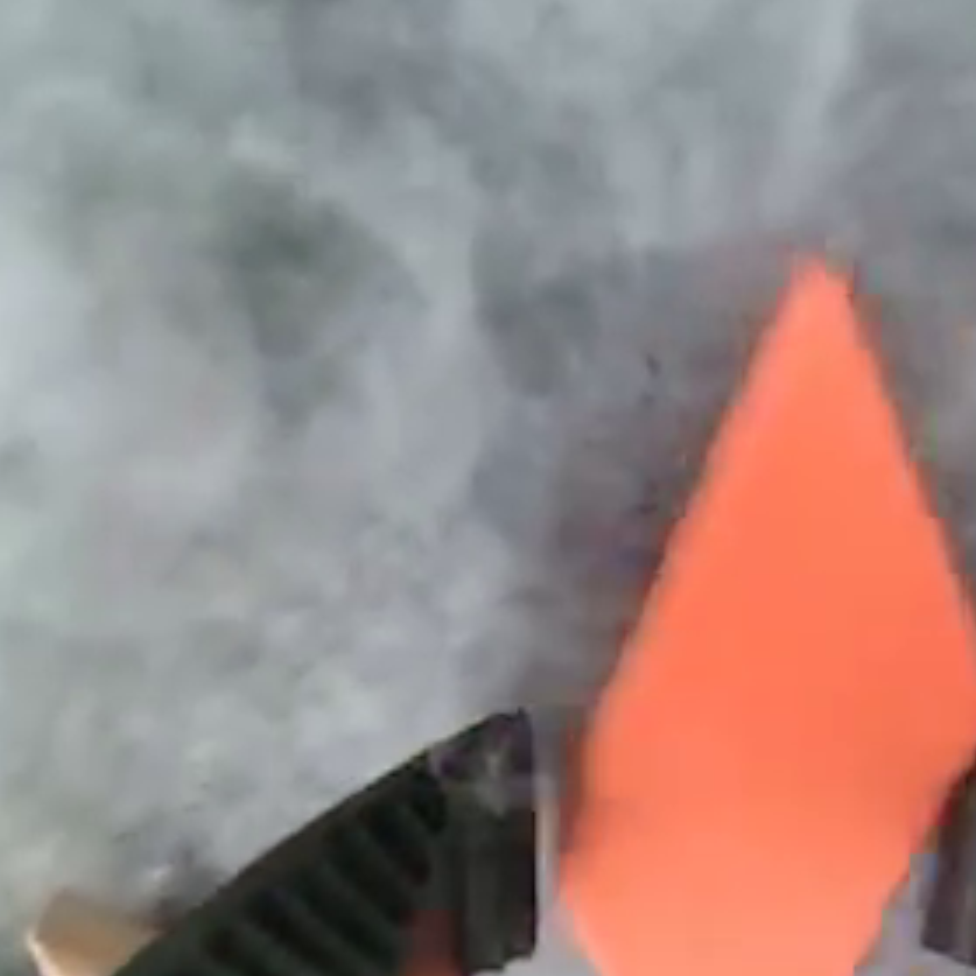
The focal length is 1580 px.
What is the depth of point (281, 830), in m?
0.126
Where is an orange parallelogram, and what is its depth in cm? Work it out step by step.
Position in the image: (781, 697)
Endpoints: (628, 650), (942, 796)
Size in the image = √((942 − 628)² + (796 − 650)²) = 346 px
Actual size ≈ 2.4 cm
Depth = focal length × actual size / size in the image = 1580 × 2.4 / 346 = 11.0 cm
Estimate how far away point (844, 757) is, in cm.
10.7
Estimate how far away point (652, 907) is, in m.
0.113
